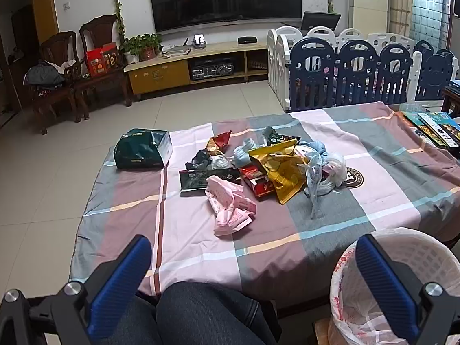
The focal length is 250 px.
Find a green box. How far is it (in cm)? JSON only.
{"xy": [142, 148], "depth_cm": 63.1}
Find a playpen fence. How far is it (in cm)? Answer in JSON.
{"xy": [360, 74], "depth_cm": 175.0}
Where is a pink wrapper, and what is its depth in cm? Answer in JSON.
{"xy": [231, 205], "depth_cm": 47.9}
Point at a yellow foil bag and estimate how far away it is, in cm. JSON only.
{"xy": [281, 168], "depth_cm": 54.0}
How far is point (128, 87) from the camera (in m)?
2.315
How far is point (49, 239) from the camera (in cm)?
105.9
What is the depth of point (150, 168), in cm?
65.0
